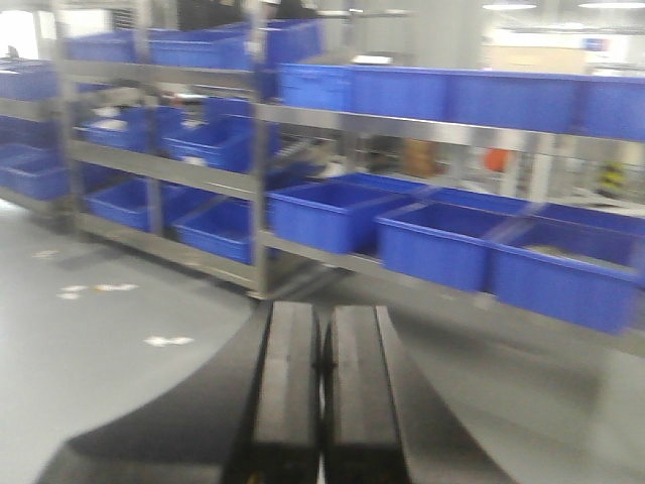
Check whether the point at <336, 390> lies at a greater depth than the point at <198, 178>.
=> No
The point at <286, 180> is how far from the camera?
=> 214cm
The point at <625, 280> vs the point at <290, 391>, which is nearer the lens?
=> The point at <290, 391>
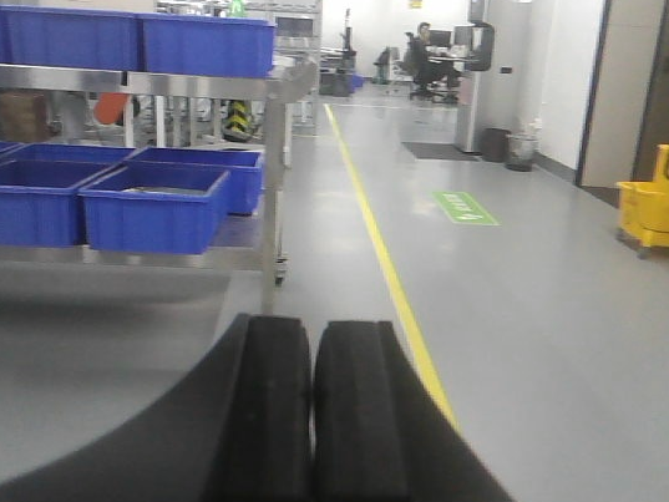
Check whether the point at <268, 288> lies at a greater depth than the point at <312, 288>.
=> No
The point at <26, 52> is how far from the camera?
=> 162cm
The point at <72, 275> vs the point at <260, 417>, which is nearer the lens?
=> The point at <260, 417>
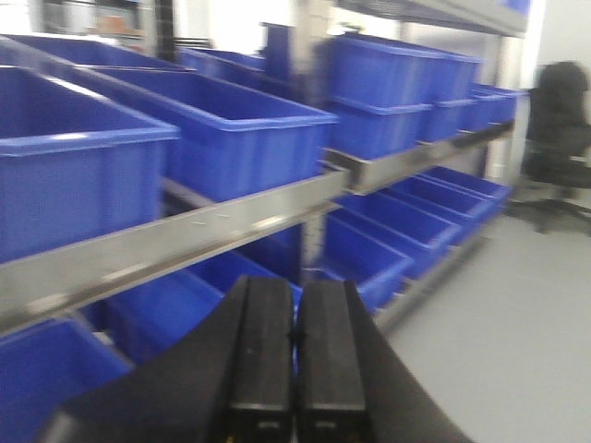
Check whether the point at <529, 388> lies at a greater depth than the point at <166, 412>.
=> Yes
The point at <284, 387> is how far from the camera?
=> 8cm
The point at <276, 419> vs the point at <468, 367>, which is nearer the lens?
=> The point at <276, 419>
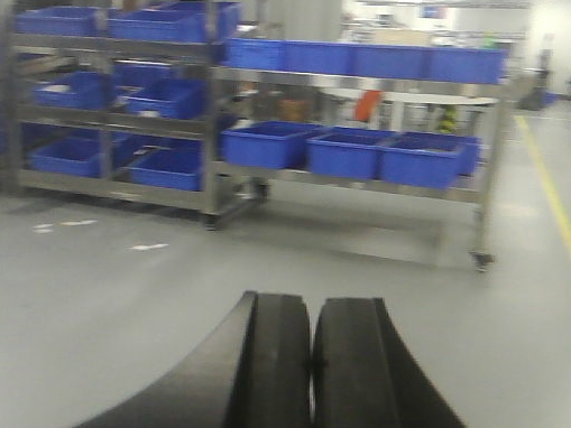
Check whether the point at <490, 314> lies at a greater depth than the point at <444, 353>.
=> Yes
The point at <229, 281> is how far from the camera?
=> 239cm
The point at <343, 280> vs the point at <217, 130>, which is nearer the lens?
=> The point at <343, 280>
